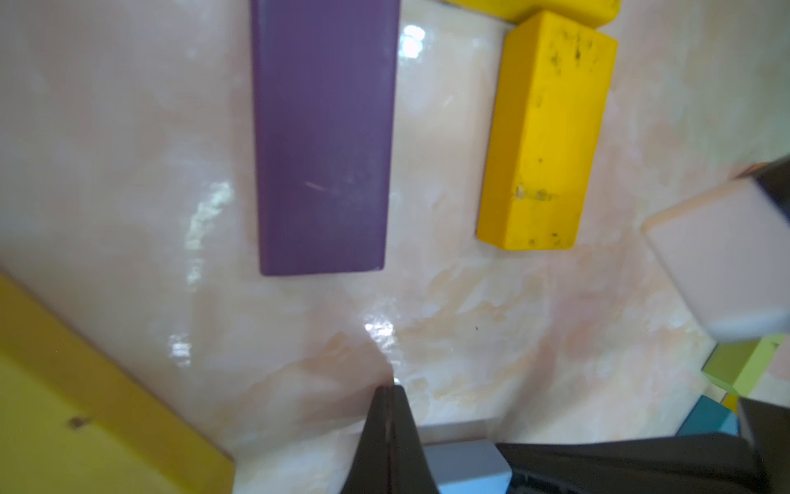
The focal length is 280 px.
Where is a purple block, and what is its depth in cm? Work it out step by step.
Location: (322, 137)
Edges: (254, 138), (392, 138)
Size in the image = 392 - 254 = 138 px
Real size: about 2.8 cm
Depth = focal length * real size / size in the image = 280 * 2.8 / 138 = 5.7 cm
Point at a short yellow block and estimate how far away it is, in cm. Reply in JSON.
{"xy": [543, 137], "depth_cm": 7.7}
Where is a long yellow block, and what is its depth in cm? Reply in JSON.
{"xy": [86, 406], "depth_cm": 5.7}
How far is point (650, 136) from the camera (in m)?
0.114
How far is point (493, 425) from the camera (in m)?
0.120
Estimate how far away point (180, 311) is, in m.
0.069
